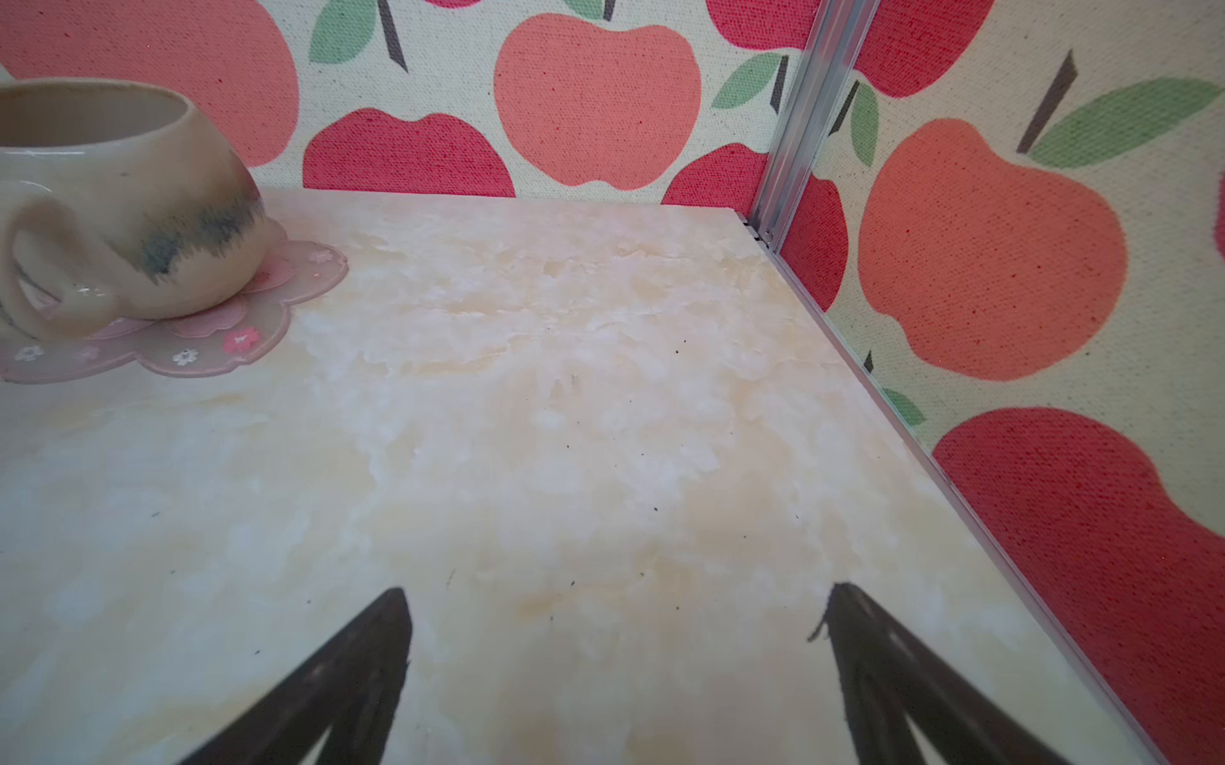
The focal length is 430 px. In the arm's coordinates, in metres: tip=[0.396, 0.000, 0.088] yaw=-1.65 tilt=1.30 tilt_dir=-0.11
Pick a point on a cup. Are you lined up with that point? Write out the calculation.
Cup: at (138, 229)
Going straight down, the gripper lands at: (583, 701)
Gap right in the image ≈ -0.208 m
Gap up in the image ≈ 0.140 m
Image right, in the arm's axes = (cos(yaw), sin(yaw)) = (cos(-1.65), sin(-1.65)) = (-0.079, -0.997)
Image up, in the arm's axes = (-sin(yaw), cos(yaw)) = (0.997, -0.079)
Move = gap right × image right + gap up × image up = -0.208 × (-0.079, -0.997) + 0.140 × (0.997, -0.079) = (0.156, 0.196) m
New position = tip + move = (0.396, 0.000) + (0.156, 0.196) = (0.552, 0.196) m
Distance to move = √(0.156² + 0.196²) = 0.251 m
Lined up (within 0.02 m)? 0.251 ≥ 0.02, so no
